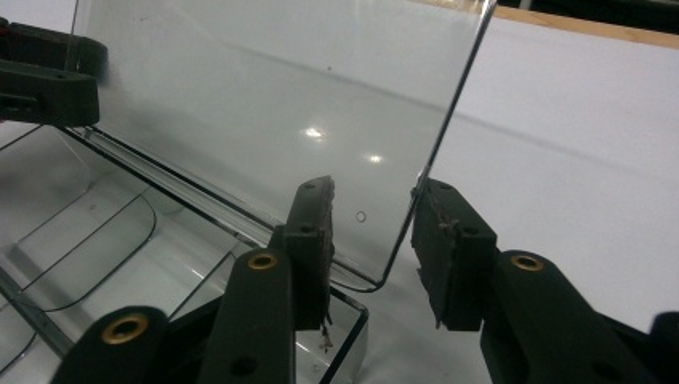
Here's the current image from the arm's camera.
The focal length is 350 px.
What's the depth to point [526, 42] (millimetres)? 265 millimetres
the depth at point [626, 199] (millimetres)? 168 millimetres
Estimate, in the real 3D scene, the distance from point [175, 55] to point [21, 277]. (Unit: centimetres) 12.8 centimetres
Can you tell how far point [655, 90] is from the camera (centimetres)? 21.8 centimetres
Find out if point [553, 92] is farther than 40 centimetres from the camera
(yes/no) No
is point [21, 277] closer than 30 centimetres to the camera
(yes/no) Yes
